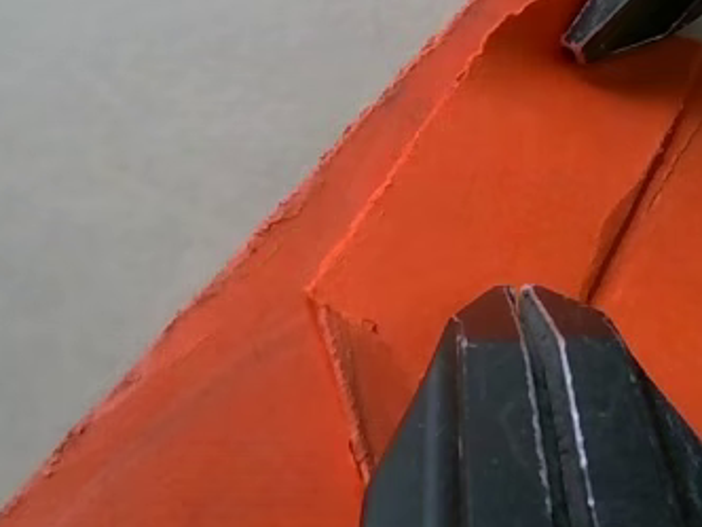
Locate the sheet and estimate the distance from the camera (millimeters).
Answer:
(449,229), 113 millimeters

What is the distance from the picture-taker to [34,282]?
0.110m

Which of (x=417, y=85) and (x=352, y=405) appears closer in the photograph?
(x=352, y=405)

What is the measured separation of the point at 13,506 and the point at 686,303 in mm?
86

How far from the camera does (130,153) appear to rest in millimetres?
121

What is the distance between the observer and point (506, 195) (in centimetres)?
11.7

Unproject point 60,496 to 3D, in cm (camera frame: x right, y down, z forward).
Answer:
(-3.1, 2.5, 9.2)

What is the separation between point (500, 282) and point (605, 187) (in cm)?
2.5

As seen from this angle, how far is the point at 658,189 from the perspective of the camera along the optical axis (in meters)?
0.121

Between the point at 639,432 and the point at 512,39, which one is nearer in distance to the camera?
the point at 639,432

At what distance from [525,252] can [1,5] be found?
8.8 centimetres

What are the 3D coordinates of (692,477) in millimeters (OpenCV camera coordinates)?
(27, 17, 62)

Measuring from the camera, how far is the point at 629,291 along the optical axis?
0.365ft

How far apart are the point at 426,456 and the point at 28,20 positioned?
101mm

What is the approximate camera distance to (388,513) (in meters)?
0.063

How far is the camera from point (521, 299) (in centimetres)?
8.5

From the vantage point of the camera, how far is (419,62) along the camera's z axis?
0.133 m

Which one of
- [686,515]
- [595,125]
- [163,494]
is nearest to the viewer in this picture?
[686,515]
